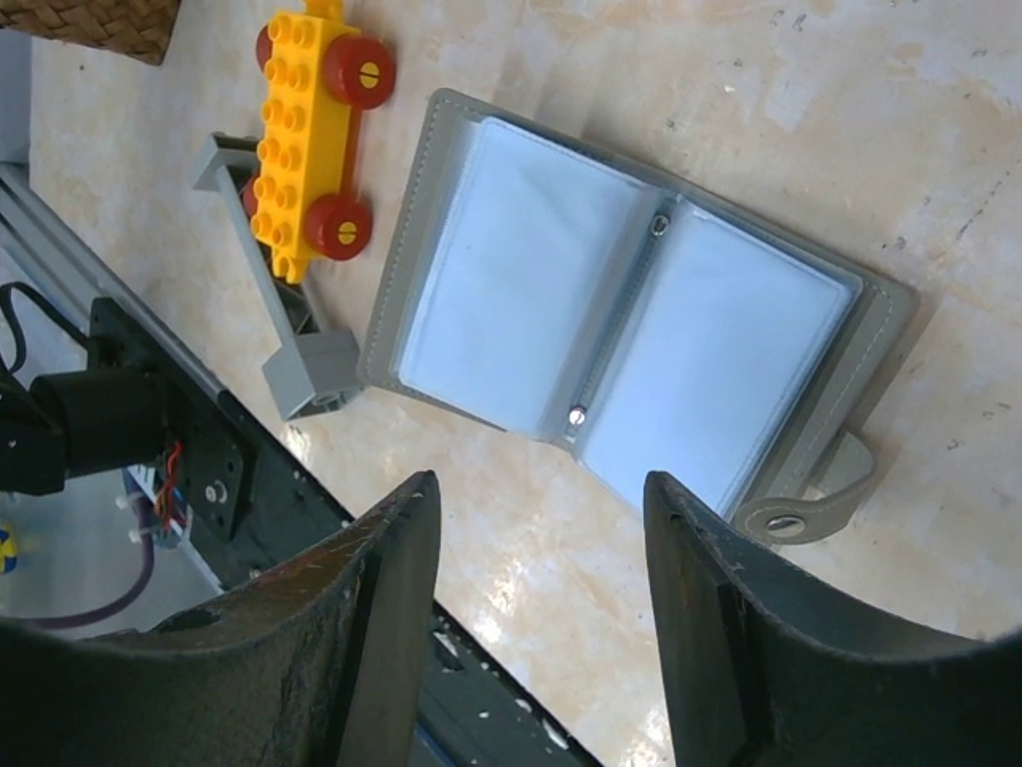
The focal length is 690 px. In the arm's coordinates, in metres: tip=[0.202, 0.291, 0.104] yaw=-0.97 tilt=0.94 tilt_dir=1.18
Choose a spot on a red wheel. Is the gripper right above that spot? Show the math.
Red wheel: pixel (355, 64)
Where the gripper would land: (698, 430)
Offset right in the picture ≈ -0.144 m
Offset up in the picture ≈ 0.131 m
Picture right, in the arm's axes = (cos(yaw), sin(yaw)) = (cos(-0.97), sin(-0.97)) = (0.565, -0.825)
Picture up, in the arm's axes = (-sin(yaw), cos(yaw)) = (0.825, 0.565)
Move = offset right · picture right + offset up · picture up = -0.144 · (0.565, -0.825) + 0.131 · (0.825, 0.565) = (0.027, 0.193) m
New position = tip + move = (0.202, 0.291) + (0.027, 0.193) = (0.229, 0.484) m
Distance to move = √(0.027² + 0.193²) = 0.195 m
Lined up (within 0.02 m)? 0.195 ≥ 0.02, so no
